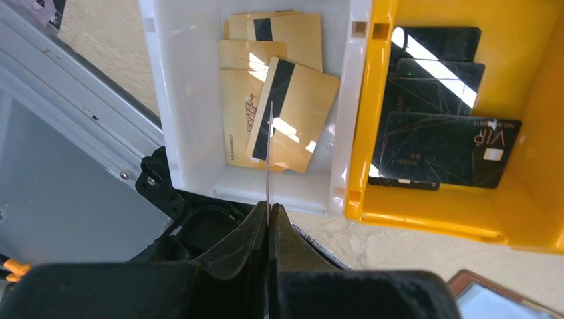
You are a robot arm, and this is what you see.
Depth estimate for the tan credit card seen at (300, 89), please. Report lengths in cm. Just the number. 21.8
Give your best guess for how wide the tan credit card seen at (300, 89) is. Report lengths in cm. Just the number. 5.5
I want to know how far the white bin is from the camera. Report lengths in cm. Just the number. 17.4
What is the maximum extent of the tan credit card seen at (300, 89)? Report lengths in cm. Just the number. 8.5
